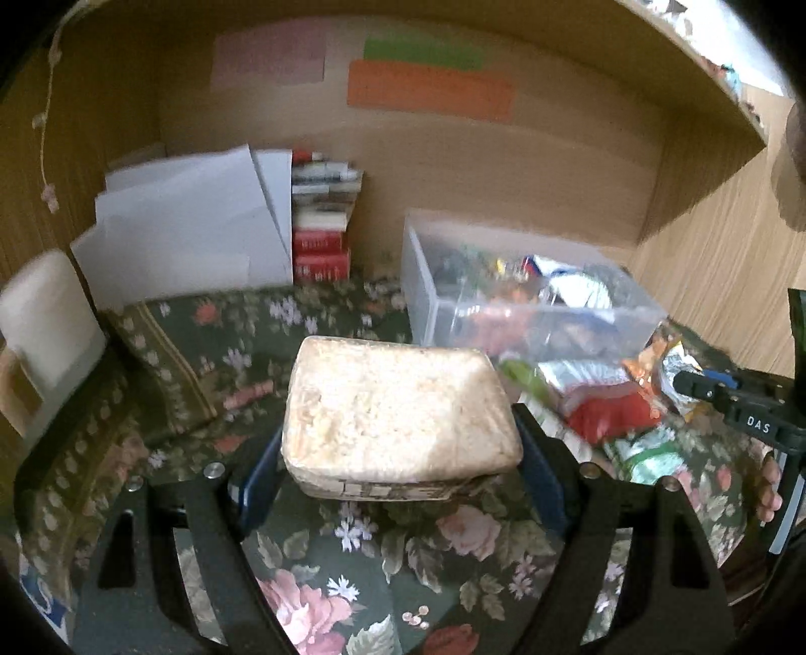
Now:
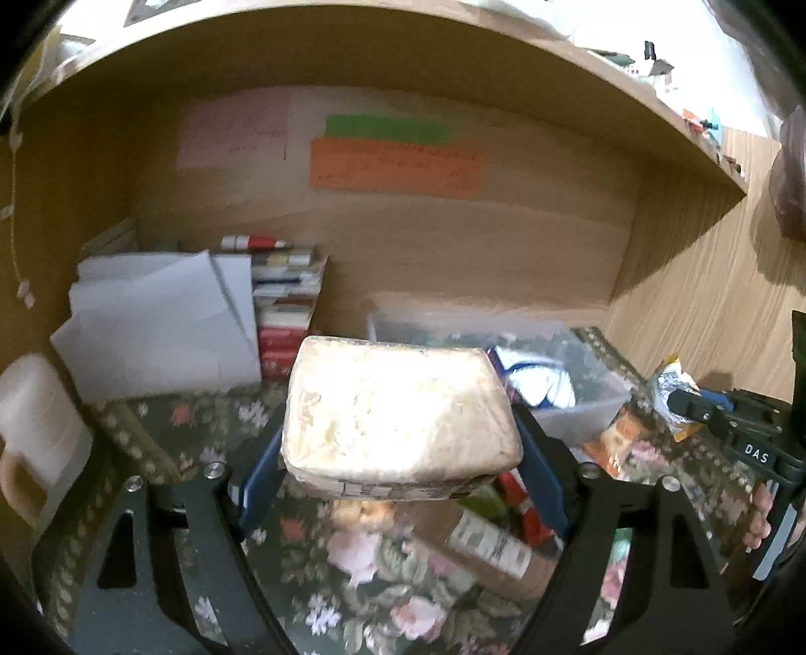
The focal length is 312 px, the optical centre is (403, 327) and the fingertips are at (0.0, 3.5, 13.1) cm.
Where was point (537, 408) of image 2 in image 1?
[578, 312]
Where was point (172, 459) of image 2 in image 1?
[191, 365]
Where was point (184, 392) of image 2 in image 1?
[210, 290]
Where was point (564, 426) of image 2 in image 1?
[603, 341]
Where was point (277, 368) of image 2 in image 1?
[310, 273]
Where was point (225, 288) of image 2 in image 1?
[263, 183]
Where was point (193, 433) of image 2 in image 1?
[217, 333]
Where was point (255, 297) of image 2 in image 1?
[294, 194]
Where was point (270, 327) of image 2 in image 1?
[306, 230]
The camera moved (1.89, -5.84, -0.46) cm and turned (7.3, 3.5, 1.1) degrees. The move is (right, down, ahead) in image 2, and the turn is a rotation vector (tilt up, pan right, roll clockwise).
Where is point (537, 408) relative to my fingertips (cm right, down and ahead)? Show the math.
Same point in image 1: (578, 312)
Lens distortion: too large to triangulate
Estimated depth ≈ 26.3 cm
Right of the camera ≈ 12.4 cm
Down from the camera ≈ 7.5 cm
From the fingertips = (right, down, depth) − fingertips = (12.4, 7.5, 26.3) − (0.0, 3.5, 13.1) = (12.4, 4.0, 13.2) cm
Is that point where the fingertips would close? no
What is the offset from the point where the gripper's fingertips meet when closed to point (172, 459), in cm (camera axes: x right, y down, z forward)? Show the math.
Same point in image 1: (191, 365)
Lens distortion: too large to triangulate
Estimated depth ≈ 20.7 cm
Right of the camera ≈ -21.1 cm
Down from the camera ≈ 12.1 cm
From the fingertips = (right, down, depth) − fingertips = (-21.1, 12.1, 20.7) − (0.0, 3.5, 13.1) = (-21.1, 8.6, 7.6) cm
Is that point where the fingertips would close? no
